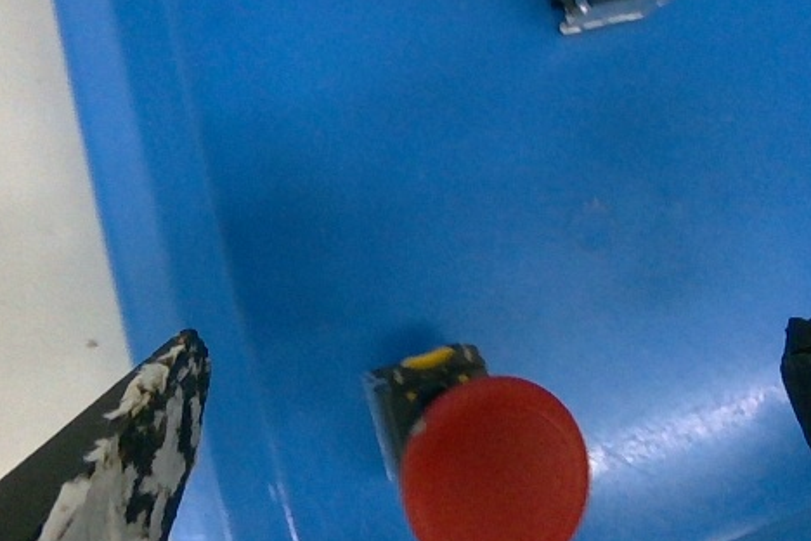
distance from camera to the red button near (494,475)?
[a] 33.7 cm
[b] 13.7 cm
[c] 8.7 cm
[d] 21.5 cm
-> b
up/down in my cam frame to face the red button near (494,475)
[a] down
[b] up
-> a
